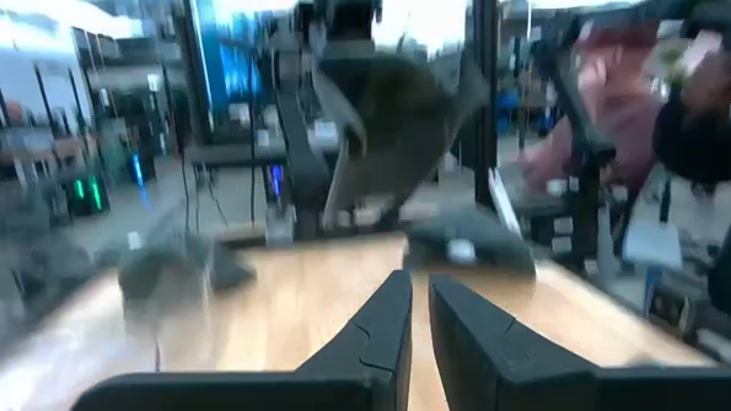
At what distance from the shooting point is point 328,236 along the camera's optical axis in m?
0.779

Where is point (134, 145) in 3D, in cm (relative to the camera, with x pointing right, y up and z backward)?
(-304.1, 79.1, -530.5)

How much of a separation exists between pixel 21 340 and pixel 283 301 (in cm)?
31.9

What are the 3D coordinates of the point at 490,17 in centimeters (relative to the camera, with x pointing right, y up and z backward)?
(22.7, 34.0, -71.6)

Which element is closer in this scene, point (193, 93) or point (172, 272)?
point (172, 272)

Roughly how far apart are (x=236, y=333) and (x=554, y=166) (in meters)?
1.425

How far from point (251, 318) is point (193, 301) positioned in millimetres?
91

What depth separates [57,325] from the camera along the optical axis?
0.524 m

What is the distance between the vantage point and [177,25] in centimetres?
108.6

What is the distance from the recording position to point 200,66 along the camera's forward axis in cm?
111.1

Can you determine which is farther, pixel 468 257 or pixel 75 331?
pixel 468 257

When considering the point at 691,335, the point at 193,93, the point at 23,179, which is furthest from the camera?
the point at 23,179

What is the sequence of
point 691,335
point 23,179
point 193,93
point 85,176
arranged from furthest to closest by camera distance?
point 85,176, point 23,179, point 193,93, point 691,335

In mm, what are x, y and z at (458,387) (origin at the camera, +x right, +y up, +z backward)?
(19, -36, -78)

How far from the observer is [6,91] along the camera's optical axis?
4.363m

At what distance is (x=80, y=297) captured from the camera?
60.4 cm

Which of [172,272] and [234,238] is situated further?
[234,238]

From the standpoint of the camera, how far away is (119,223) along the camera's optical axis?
4.175 m

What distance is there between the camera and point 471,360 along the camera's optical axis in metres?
0.069

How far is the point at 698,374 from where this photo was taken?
3.3 cm

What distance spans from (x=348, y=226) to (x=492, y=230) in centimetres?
32.0

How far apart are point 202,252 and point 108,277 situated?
0.887ft

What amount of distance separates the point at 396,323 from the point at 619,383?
44 mm
